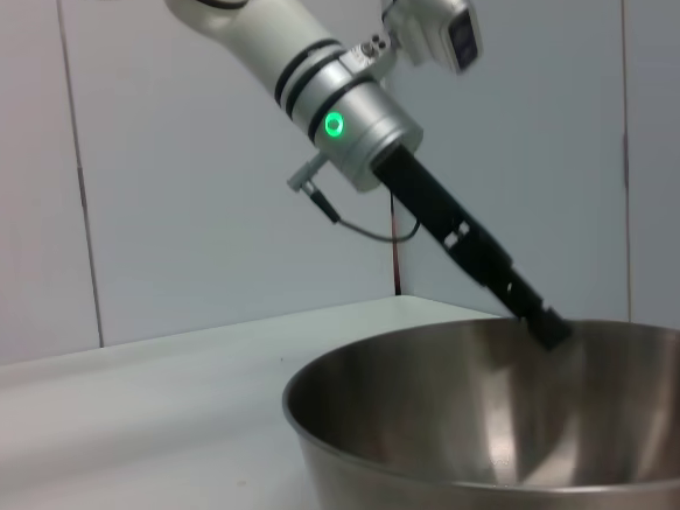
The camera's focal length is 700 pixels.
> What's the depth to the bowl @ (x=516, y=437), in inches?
16 inches.
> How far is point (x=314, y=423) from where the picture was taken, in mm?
344 millimetres.
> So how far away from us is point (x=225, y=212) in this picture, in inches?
34 inches.
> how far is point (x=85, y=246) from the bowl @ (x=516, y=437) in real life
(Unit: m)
0.57 metres.
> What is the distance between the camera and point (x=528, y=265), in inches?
31 inches.
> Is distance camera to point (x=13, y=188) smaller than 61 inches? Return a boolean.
True
